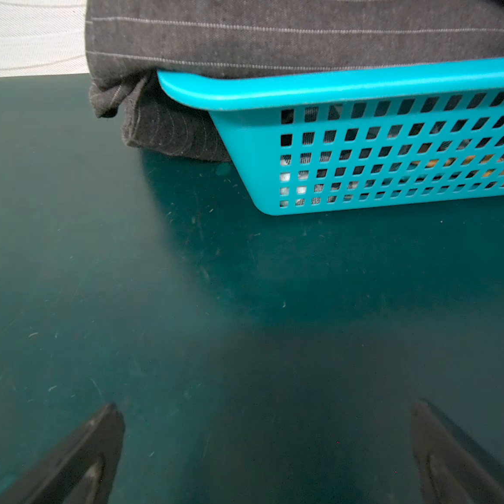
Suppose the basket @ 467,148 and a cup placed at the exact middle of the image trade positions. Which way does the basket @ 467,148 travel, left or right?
left
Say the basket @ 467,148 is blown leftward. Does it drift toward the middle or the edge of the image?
the middle
